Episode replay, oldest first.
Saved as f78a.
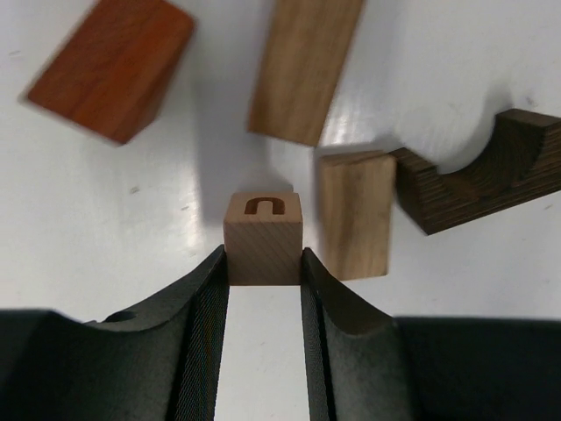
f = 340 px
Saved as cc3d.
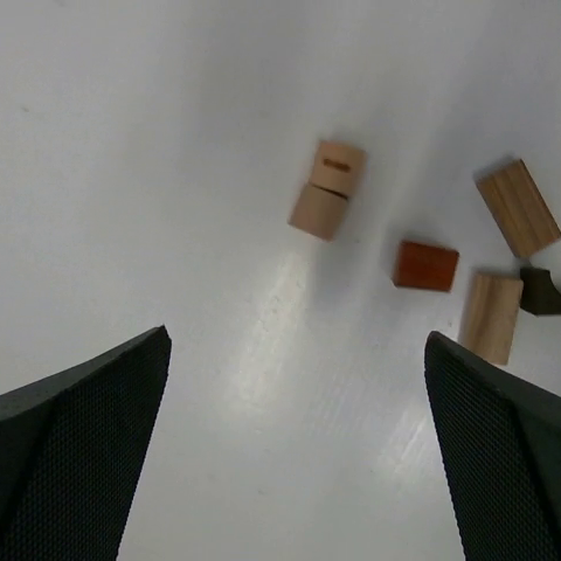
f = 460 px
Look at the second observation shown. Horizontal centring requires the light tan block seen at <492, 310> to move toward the left.
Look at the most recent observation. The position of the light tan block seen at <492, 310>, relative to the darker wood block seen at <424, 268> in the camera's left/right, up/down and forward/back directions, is 4.3 centimetres to the right, 2.7 centimetres down and 0.2 centimetres back.
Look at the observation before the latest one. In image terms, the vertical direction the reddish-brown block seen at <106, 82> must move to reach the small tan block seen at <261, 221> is down.
